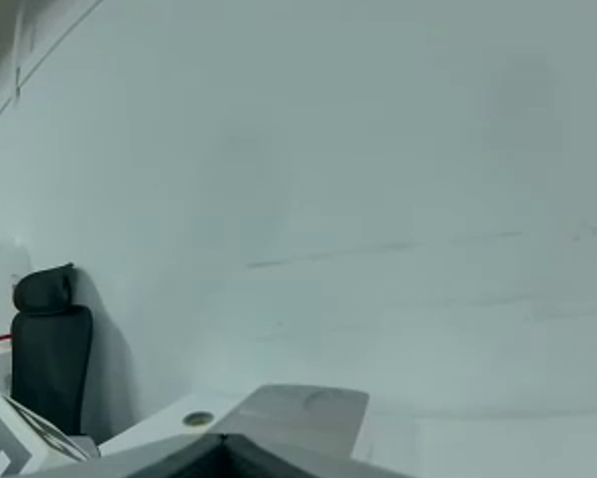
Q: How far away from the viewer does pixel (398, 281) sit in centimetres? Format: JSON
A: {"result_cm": 55.2}
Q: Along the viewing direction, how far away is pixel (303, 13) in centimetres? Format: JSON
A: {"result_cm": 61.8}
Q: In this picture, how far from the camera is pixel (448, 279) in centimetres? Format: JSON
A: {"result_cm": 52.4}
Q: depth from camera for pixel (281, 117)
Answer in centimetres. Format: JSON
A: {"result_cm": 63.2}
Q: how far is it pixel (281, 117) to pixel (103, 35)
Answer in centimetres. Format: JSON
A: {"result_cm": 79.8}
